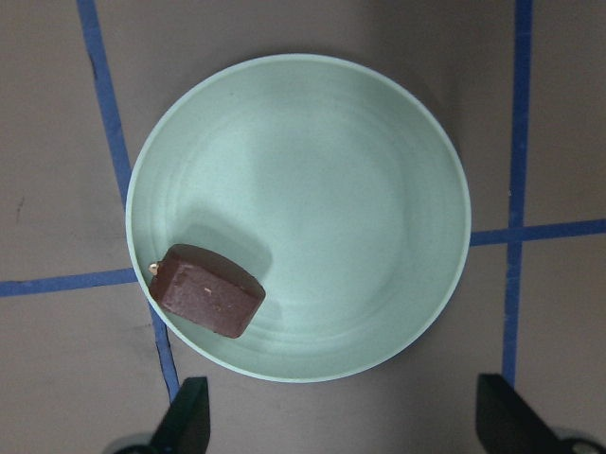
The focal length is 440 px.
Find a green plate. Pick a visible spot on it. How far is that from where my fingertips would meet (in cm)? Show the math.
Where the fingertips would meet: pixel (339, 385), depth ≈ 16.0 cm
Green plate: pixel (299, 165), depth ≈ 26.6 cm
Ahead = object depth - fingertip depth = 26.6 - 16.0 = 10.6 cm
Right of the fingertips ≈ -1.6 cm
Down from the fingertips ≈ -9.5 cm
Total distance = √(ahead² + right² + down²) = √(10.6² + (-1.6)² + (-9.5)²) = 14.3 cm
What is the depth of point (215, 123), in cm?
25.3
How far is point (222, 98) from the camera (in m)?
0.243
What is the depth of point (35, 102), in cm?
25.4
